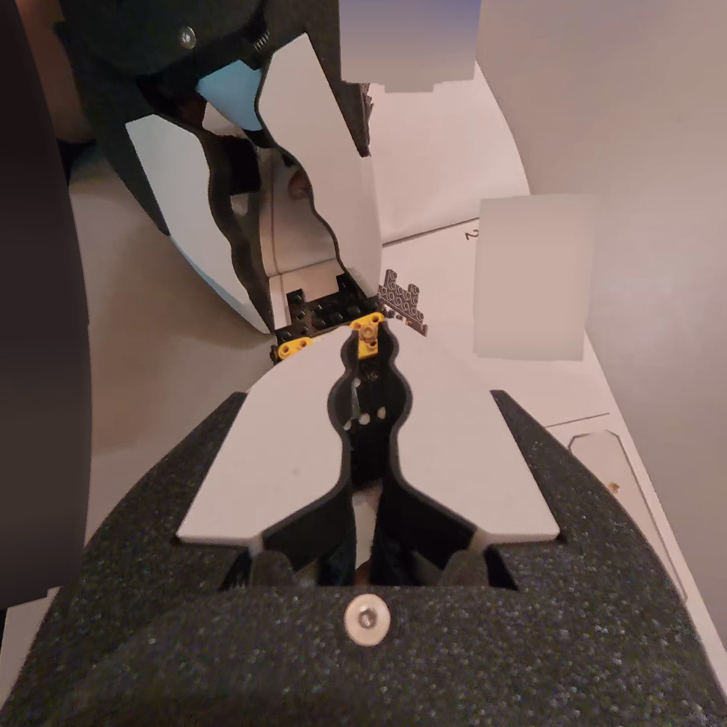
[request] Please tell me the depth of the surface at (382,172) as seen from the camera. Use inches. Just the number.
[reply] 7.7
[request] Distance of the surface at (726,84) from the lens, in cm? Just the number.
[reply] 16.3
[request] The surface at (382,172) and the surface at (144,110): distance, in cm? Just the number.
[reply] 10.6
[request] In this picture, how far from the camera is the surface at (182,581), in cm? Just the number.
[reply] 5.9
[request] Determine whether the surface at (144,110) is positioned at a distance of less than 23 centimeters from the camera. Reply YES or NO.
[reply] YES
